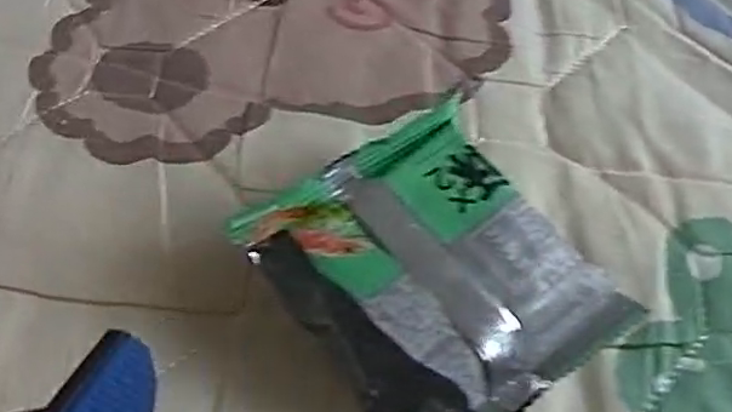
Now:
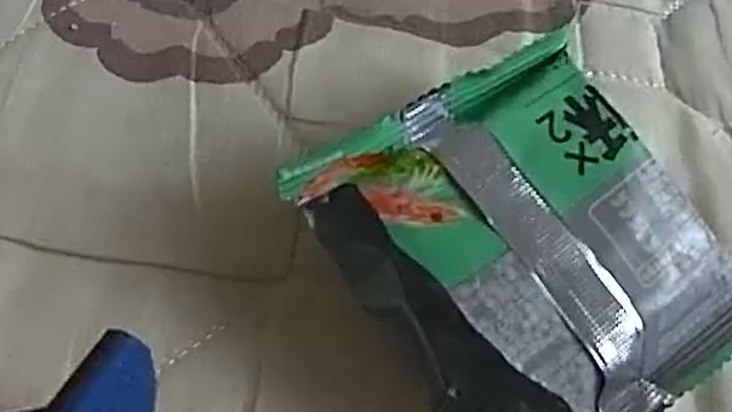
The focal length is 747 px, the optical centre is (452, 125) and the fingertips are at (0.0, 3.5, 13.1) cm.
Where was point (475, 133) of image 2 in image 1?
[379, 187]
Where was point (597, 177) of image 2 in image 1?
[475, 214]
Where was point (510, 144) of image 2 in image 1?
[405, 194]
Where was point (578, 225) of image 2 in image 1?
[460, 251]
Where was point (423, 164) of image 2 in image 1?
[338, 211]
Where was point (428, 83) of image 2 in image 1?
[342, 150]
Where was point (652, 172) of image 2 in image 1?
[521, 209]
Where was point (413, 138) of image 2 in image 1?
[331, 194]
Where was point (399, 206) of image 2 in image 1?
[320, 243]
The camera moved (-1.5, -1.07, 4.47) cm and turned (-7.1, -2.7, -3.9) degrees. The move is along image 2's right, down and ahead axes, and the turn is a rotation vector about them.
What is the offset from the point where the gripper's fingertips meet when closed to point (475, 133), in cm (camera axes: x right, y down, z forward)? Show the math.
Same point in image 1: (379, 187)
Lens distortion: small
With the camera's turn undone = (379, 187) rotated by (7.1, 2.7, 3.9) degrees = (414, 90)
Parallax in x = 414 - 475 = -61 px
Pixels from centre = 414 - 452 = -38 px
Depth = (focal length × move right - pixels from centre × move ahead) / parallax = (747 × (-1.5) - (-38) × 4.47) / (-61) = (-1120.5 - (-169.86)) / (-61) = -950.64 / (-61) = 15.6 cm
Right of the camera = (x - centre x) × depth / focal length = (475 - 452) × 15.6 / 747 = 0.5 cm
Down from the camera = (y - centre y) × depth / focal length = (133 - 125) × 15.6 / 747 = 0.2 cm
Offset = (right, down, depth) - fingertips = (0.5, 0.2, 15.6) - (0.0, 3.5, 13.1) = (0.5, -3.3, 2.5) cm
Between the fingers? no
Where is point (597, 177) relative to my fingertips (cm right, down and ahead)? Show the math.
Same point in image 1: (475, 214)
Lens distortion: small
With the camera's turn undone = (475, 214) rotated by (7.1, 2.7, 3.9) degrees = (507, 124)
Parallax in x = 507 - 597 = -90 px
Pixels from centre = 507 - 452 = 55 px
Depth = (focal length × move right - pixels from centre × move ahead) / parallax = (747 × (-1.5) - 55 × 4.47) / (-90) = (-1120.5 - 245.85) / (-90) = -1366.35 / (-90) = 15.2 cm
Right of the camera = (x - centre x) × depth / focal length = (597 - 452) × 15.2 / 747 = 3.0 cm
Down from the camera = (y - centre y) × depth / focal length = (177 - 125) × 15.2 / 747 = 1.1 cm
Offset = (right, down, depth) - fingertips = (3.0, 1.1, 15.2) - (0.0, 3.5, 13.1) = (3.0, -2.4, 2.1) cm
Between the fingers? no
